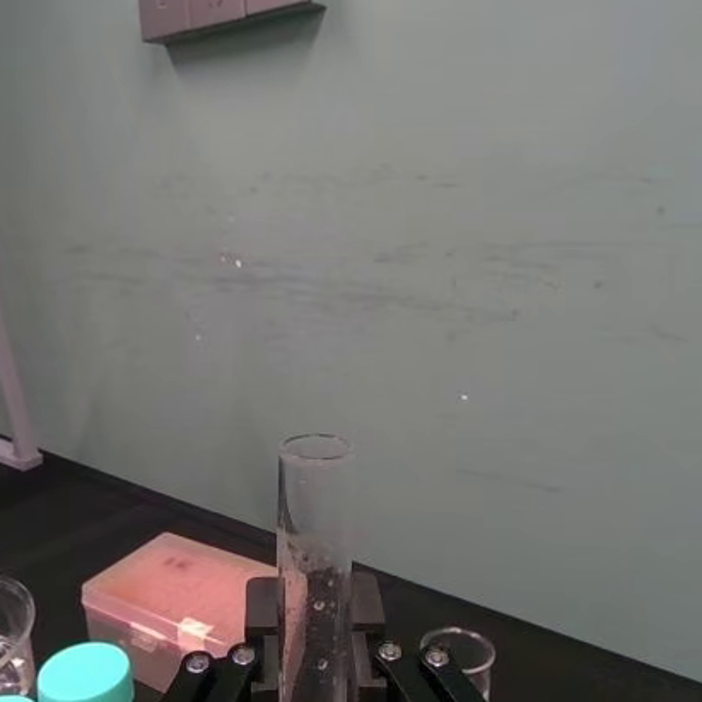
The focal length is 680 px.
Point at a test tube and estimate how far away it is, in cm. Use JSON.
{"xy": [84, 685], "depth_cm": 24.3}
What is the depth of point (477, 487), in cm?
77.5
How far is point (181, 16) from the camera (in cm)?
82.9
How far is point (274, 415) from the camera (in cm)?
93.7
